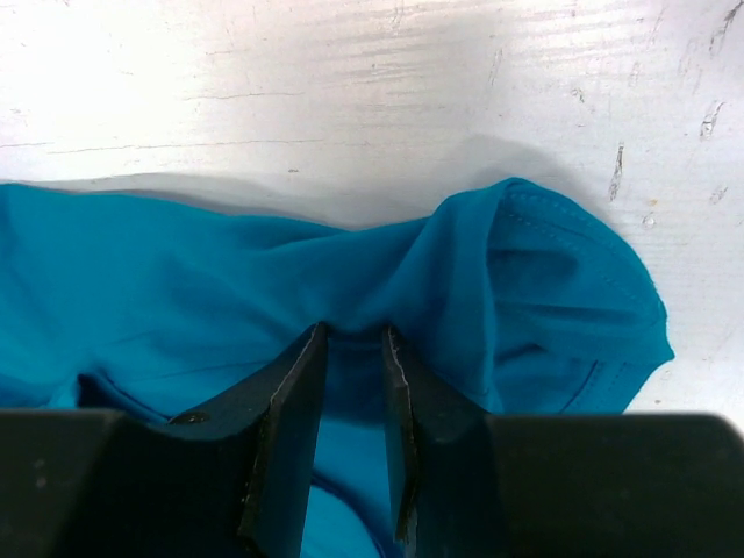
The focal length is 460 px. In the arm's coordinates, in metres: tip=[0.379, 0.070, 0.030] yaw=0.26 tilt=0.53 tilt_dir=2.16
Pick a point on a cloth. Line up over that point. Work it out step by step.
Cloth: pixel (156, 301)
Where the gripper would land: (354, 334)
Offset right in the picture ≈ -0.075 m
Offset up in the picture ≈ 0.003 m
Picture right, in the arm's axes = (cos(yaw), sin(yaw)) = (cos(0.26), sin(0.26)) = (0.966, 0.257)
Picture up, in the arm's axes = (-sin(yaw), cos(yaw)) = (-0.257, 0.966)
Move = offset right × picture right + offset up × picture up = -0.075 × (0.966, 0.257) + 0.003 × (-0.257, 0.966) = (-0.073, -0.016) m
New position = tip + move = (0.379, 0.070) + (-0.073, -0.016) = (0.306, 0.054) m
Length of the move = √((-0.073)² + (-0.016)²) = 0.075 m
Already lined up (within 0.02 m)? 0.075 ≥ 0.02, so no
